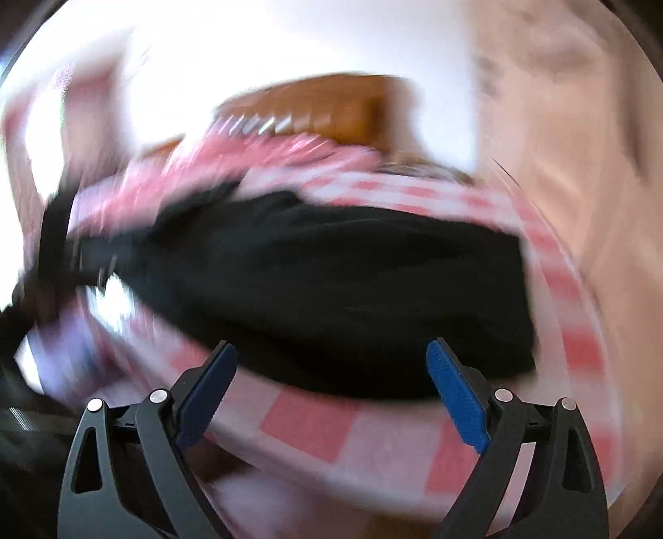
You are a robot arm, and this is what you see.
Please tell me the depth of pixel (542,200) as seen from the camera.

41.8 cm.

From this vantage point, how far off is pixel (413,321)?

19.8 cm.

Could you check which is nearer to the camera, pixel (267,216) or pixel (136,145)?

Pixel (267,216).

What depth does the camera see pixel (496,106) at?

84.4 cm.

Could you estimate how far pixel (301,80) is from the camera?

155.3 cm.

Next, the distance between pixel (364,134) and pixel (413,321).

168.1 cm.

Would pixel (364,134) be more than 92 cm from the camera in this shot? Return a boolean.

True

